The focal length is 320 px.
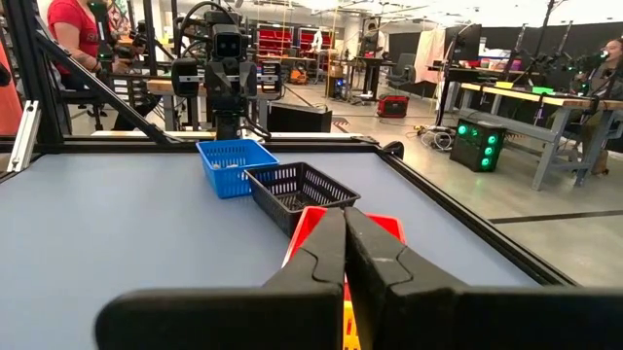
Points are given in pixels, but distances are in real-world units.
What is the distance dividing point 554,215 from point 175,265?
3249 millimetres

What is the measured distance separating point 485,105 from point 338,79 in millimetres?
2186

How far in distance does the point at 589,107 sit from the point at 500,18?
197.2cm

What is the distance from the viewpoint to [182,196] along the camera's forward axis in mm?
497

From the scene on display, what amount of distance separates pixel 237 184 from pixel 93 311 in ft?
0.904

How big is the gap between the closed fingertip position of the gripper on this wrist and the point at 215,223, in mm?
353

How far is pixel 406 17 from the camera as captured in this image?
478.0 cm

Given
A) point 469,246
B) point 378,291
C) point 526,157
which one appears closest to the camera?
point 378,291

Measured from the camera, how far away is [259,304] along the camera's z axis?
0.034 m

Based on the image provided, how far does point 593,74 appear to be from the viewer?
3157mm

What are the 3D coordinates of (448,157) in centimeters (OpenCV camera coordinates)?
(173.6, -21.0, 398.7)

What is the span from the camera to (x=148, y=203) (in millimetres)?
462

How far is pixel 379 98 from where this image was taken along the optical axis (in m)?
5.215

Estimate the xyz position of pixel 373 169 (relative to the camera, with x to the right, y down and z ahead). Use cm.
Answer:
(13.5, -1.1, 68.7)

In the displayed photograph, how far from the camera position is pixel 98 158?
2.025 ft

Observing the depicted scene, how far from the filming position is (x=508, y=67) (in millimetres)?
3728

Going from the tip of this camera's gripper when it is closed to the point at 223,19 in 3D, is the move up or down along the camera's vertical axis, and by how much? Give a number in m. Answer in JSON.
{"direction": "up", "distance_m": 0.300}

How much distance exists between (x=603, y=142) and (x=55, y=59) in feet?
14.732

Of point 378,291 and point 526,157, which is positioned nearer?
point 378,291

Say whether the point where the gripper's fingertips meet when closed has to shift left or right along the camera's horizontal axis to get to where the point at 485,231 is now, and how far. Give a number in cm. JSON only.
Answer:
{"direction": "right", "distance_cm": 24.2}

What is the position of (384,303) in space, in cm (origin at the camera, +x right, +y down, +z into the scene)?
(1.5, 2.6, 6.3)

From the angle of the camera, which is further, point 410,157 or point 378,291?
point 410,157

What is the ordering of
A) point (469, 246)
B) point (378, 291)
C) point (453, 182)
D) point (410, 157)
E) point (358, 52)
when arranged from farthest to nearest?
point (358, 52) → point (410, 157) → point (453, 182) → point (469, 246) → point (378, 291)

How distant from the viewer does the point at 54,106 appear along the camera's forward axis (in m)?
0.641

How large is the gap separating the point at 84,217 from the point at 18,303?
15.2 cm

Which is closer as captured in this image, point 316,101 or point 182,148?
point 182,148

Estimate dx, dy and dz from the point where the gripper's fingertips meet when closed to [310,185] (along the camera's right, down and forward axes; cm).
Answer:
(-1.2, 0.0, 44.0)
